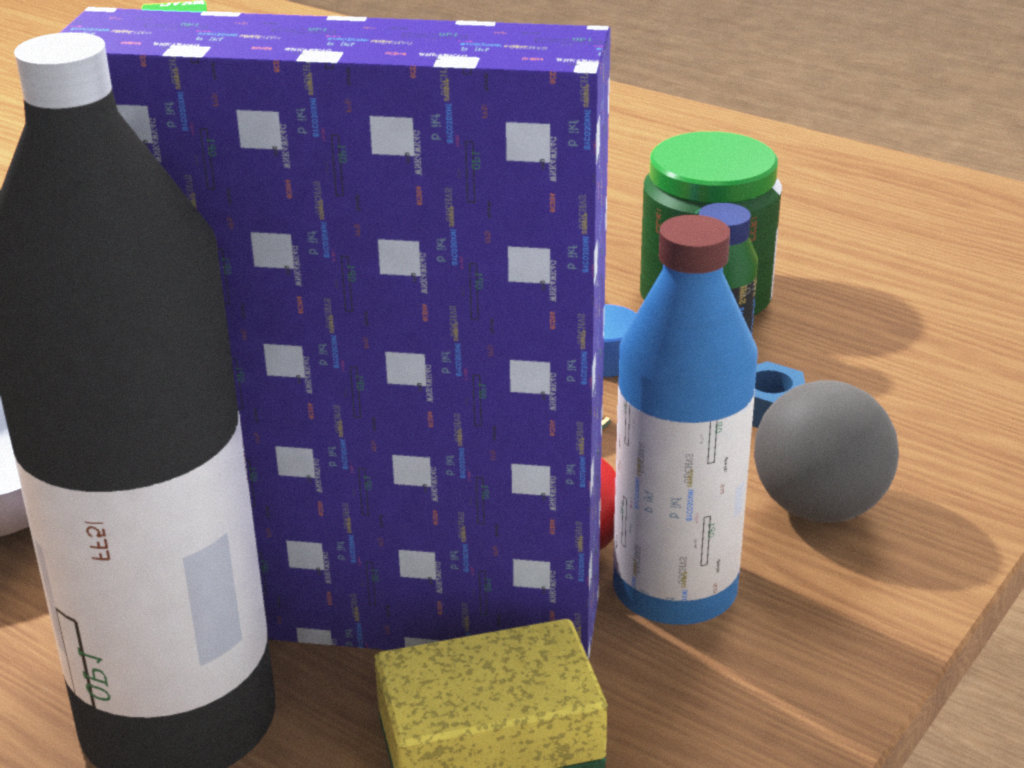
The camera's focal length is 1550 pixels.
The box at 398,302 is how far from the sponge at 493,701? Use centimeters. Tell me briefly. Around 17.1 cm, point to point.
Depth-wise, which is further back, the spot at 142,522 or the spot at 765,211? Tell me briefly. The spot at 765,211, I'd say.
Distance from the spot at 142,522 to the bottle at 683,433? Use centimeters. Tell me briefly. 23.8 cm
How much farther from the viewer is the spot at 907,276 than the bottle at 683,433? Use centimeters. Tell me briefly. 34.9 cm more distance.
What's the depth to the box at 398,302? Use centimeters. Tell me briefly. Approximately 62.4 cm.
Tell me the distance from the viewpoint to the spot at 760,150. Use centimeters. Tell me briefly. Roughly 96.0 cm from the viewpoint.
